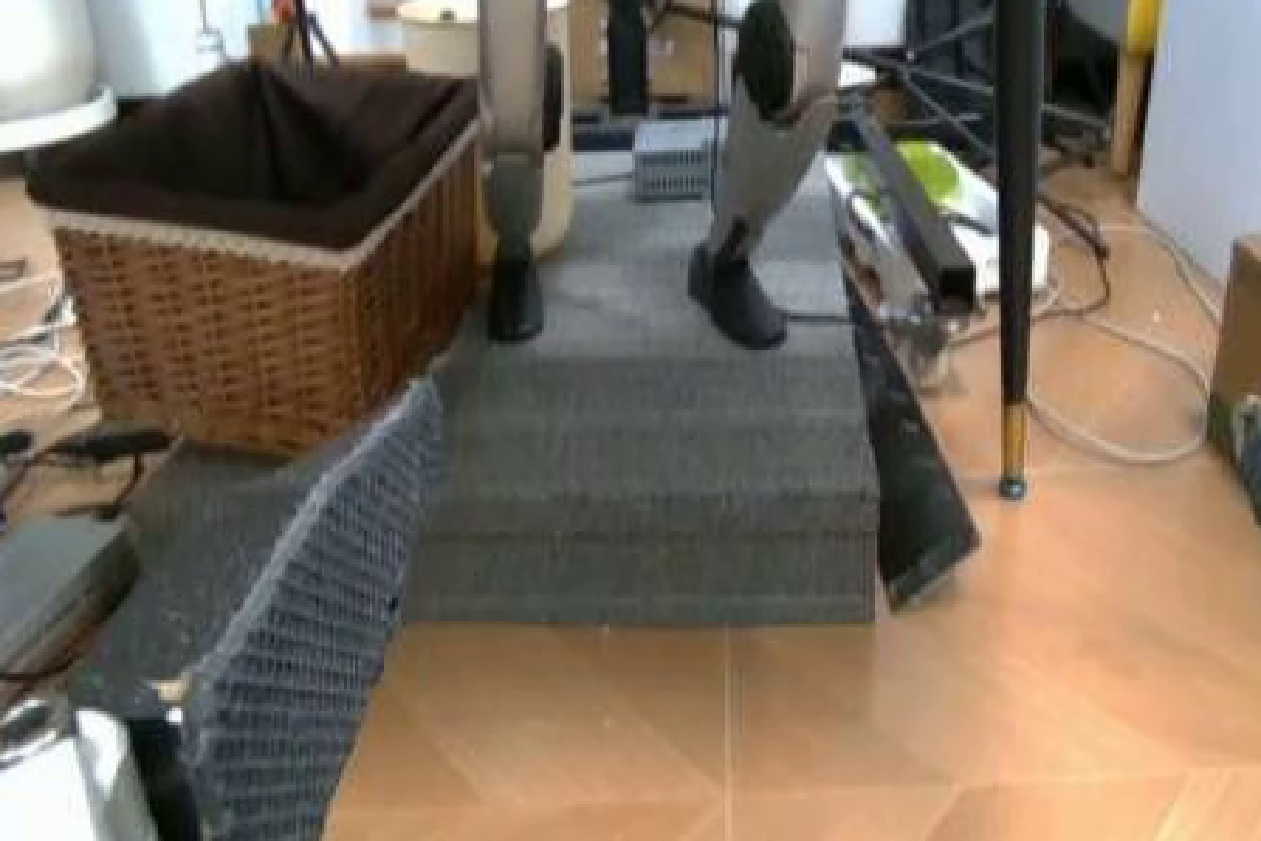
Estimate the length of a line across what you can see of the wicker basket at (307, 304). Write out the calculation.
Real size ≈ 41.4 cm
Opposite edges: (86, 347), (471, 274)
Apparent size = sqrt((471 - 86)^2 + (347 - 274)^2) = 392 px
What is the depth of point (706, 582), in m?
0.890
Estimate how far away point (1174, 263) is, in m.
1.501
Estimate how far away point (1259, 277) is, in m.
1.010
